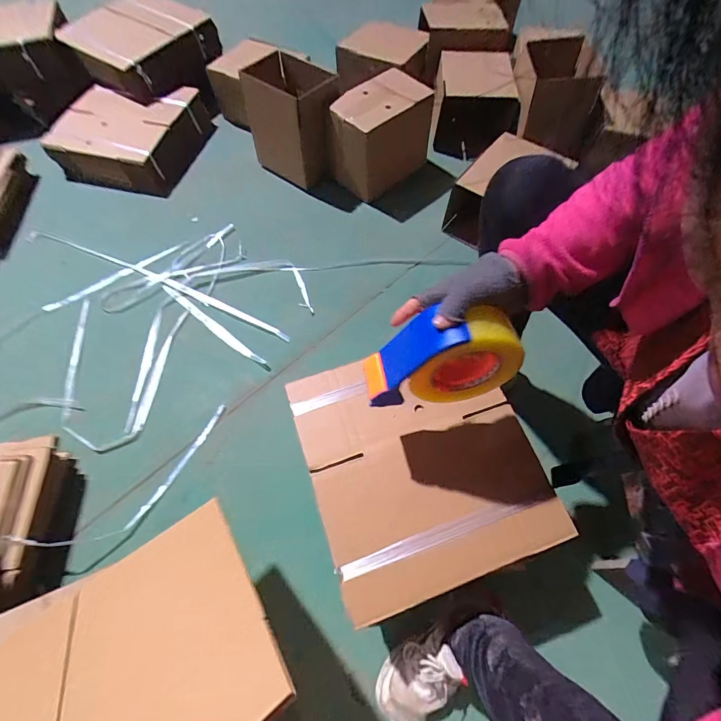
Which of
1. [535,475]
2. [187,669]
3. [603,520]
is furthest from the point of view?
[603,520]

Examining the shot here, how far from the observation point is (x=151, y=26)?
119.5cm

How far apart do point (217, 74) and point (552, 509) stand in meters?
1.42

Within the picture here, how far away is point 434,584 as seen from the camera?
1.587ft

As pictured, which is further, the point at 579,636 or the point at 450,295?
the point at 579,636

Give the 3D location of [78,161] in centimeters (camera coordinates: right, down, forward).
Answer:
(-80.0, -56.5, 108.3)

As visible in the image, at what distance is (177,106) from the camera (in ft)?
3.74

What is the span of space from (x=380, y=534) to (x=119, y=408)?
651 millimetres

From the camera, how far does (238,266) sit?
3.130ft

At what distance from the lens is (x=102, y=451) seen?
755 mm

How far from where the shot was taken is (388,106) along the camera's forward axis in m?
0.93

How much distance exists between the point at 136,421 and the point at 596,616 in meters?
0.92

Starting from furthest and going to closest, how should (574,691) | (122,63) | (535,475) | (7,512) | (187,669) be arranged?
(122,63)
(7,512)
(535,475)
(187,669)
(574,691)

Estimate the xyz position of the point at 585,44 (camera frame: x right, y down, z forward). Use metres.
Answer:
(0.592, -0.830, 1.003)

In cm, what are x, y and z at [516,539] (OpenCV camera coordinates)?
(20.6, 23.6, 50.6)

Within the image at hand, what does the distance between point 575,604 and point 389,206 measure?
1.07 m

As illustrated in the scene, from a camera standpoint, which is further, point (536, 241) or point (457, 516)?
point (457, 516)

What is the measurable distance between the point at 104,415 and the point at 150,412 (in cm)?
11.9

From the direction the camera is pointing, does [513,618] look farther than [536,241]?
Yes

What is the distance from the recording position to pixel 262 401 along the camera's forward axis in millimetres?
809

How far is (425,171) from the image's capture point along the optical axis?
116.1 cm

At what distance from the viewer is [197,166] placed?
3.416 feet

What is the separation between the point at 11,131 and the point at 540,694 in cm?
190.3
